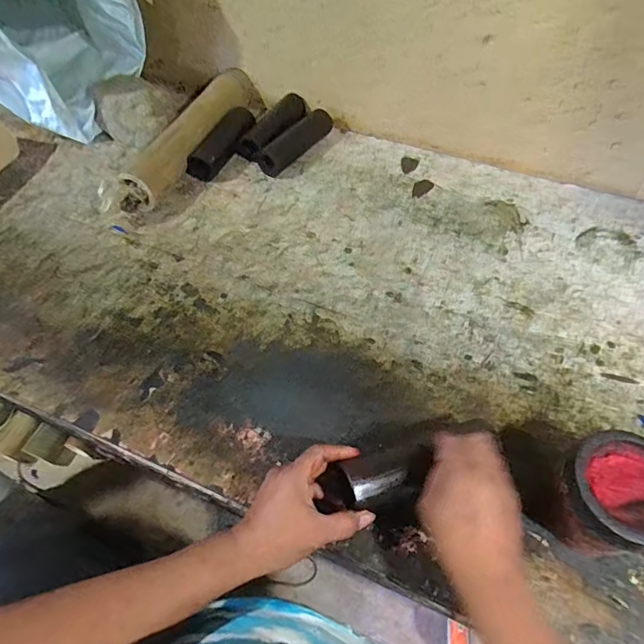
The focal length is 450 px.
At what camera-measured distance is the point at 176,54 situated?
1.02 m

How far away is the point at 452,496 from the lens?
1.343 ft

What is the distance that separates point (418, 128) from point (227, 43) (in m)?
0.42

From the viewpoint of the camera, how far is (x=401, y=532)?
1.584 feet

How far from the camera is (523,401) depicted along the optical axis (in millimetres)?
581

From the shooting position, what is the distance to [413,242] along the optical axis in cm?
75.7

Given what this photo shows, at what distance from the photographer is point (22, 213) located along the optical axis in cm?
75.6

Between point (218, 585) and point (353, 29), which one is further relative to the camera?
point (353, 29)

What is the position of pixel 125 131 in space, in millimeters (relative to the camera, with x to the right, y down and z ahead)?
(-373, -361, 860)

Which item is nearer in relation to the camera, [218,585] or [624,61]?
[218,585]

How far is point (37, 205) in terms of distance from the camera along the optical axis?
2.542 ft

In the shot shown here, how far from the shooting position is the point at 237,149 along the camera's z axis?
0.88m

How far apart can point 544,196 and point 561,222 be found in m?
0.07

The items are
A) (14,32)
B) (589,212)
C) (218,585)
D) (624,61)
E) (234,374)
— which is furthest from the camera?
(14,32)

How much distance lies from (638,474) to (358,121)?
76.9 centimetres

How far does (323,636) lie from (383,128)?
0.85 m

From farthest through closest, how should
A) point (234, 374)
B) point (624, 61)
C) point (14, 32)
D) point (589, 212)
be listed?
1. point (14, 32)
2. point (589, 212)
3. point (624, 61)
4. point (234, 374)

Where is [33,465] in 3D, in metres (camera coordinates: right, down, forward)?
(-0.674, 0.336, 1.061)

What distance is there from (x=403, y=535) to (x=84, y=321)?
19.80 inches

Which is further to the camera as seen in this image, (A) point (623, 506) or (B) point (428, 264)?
(B) point (428, 264)

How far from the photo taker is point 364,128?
92.7 cm

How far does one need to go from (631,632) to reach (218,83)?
102.7 cm

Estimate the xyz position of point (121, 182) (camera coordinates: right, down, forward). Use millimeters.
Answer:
(-325, -226, 734)
